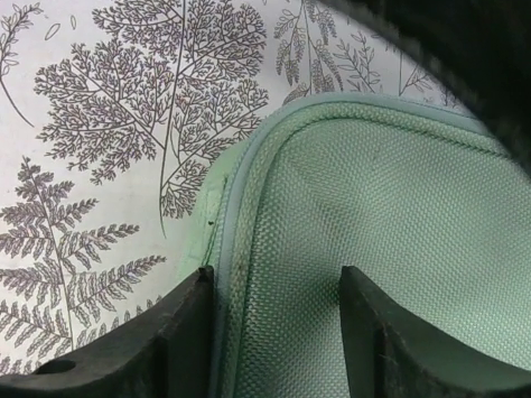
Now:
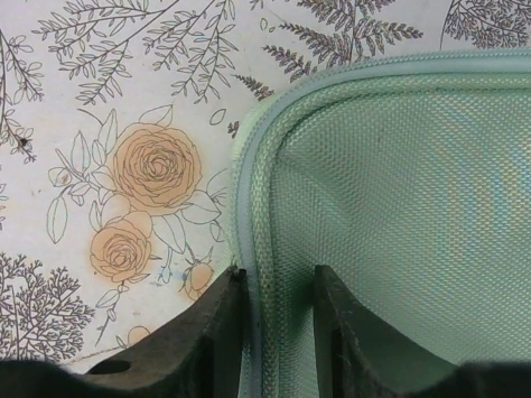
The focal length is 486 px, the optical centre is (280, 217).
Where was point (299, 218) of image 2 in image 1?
moved
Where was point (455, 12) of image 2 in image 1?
[167, 192]
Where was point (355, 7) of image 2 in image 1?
[50, 227]
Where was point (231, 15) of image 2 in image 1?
out of view
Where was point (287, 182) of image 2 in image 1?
moved
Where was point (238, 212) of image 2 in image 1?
moved
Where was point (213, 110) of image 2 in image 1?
out of view
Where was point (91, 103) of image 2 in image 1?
out of view
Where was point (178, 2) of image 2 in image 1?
out of view
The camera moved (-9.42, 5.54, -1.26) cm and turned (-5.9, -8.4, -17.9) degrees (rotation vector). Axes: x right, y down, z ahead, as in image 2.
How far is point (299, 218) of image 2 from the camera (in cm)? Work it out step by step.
Match in image 1: it moved, so can't triangulate
Estimated depth ~ 14.3 cm
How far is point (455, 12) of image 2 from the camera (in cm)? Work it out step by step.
Match in image 1: (167, 192)
Lens distortion: small
Corrected for the turn = (167, 192) rotated by (5.9, 8.4, 17.9) degrees = (259, 121)
Shift in x = 259 - 455 = -196 px
Pixels from centre = 259 - 280 = -21 px
Depth = (focal length * move right - pixels from centre * move ahead) / shift = (486 * (-9.42) - (-21) * (-1.26)) / (-196) = (-4578.12 - 26.46) / (-196) = -4604.58 / (-196) = 23.5 cm
